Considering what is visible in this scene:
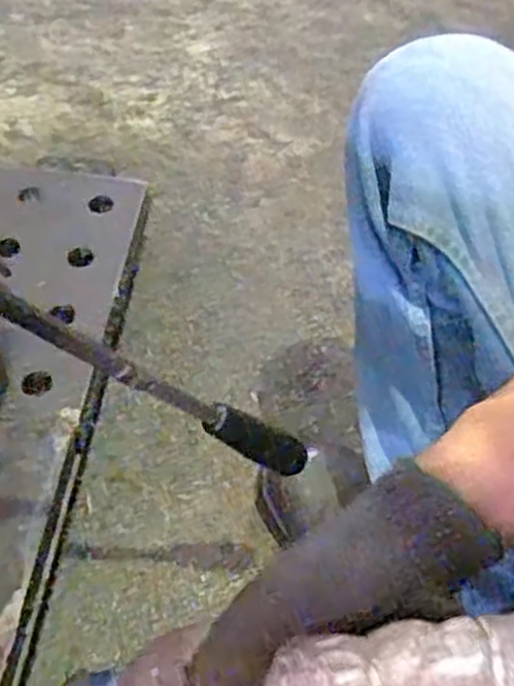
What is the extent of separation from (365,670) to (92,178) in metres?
0.640

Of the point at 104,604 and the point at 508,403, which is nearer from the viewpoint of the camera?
the point at 508,403

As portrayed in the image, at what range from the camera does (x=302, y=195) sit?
95.5cm

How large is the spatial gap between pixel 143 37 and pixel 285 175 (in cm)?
36.0

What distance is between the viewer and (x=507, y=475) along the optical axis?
38.0 cm

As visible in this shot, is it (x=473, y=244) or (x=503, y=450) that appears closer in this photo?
(x=503, y=450)

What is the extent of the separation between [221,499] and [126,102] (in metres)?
0.589

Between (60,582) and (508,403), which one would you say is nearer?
(508,403)

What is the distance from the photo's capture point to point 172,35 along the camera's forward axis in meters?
1.146

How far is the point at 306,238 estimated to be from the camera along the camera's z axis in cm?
90.9

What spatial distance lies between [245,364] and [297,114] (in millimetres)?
412

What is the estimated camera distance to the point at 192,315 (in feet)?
2.753

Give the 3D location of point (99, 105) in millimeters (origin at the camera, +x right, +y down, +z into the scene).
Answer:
(-213, -322, 1052)

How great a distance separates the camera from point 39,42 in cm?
113.2

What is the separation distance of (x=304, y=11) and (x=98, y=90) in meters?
0.340

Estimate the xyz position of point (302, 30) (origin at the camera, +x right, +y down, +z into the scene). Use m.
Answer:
(0.067, -0.461, 1.150)

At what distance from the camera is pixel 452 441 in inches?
15.36

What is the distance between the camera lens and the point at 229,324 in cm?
83.5

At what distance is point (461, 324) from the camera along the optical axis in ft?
1.540

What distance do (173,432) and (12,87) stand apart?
23.60 inches

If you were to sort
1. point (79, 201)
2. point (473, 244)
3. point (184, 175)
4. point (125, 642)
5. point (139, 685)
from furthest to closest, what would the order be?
1. point (184, 175)
2. point (79, 201)
3. point (125, 642)
4. point (473, 244)
5. point (139, 685)

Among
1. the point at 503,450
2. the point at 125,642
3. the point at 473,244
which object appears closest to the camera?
the point at 503,450

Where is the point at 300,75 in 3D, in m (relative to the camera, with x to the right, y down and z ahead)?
(0.061, -0.374, 1.096)
